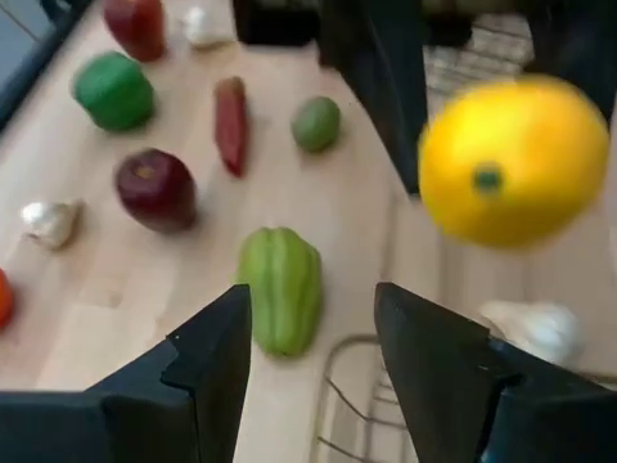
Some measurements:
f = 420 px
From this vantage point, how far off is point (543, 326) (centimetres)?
31 cm, roughly.
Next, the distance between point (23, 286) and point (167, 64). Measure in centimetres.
I get 34 cm.
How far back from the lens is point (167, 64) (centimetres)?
Approximately 55 cm.
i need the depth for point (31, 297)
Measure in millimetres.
It's roughly 387 mm from the lens.
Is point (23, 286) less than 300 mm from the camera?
no
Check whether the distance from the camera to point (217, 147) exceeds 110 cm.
no
